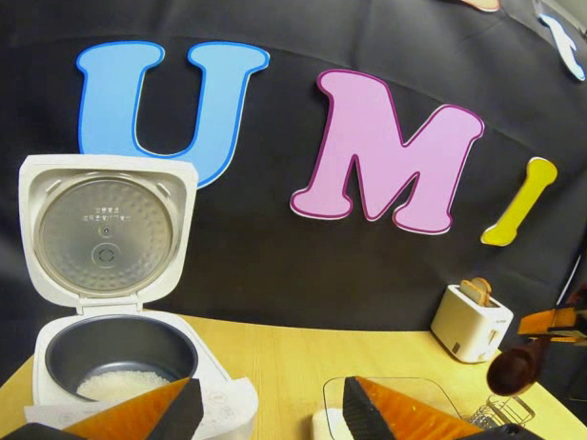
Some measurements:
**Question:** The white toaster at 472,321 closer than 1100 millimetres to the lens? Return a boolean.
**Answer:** true

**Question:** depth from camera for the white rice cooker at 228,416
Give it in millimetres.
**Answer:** 208 millimetres

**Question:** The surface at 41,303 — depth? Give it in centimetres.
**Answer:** 53.0 centimetres

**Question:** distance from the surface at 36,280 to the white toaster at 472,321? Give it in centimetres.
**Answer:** 86.1 centimetres

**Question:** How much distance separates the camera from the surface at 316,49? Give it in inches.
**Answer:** 17.2 inches

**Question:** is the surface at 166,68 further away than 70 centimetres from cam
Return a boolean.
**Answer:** false

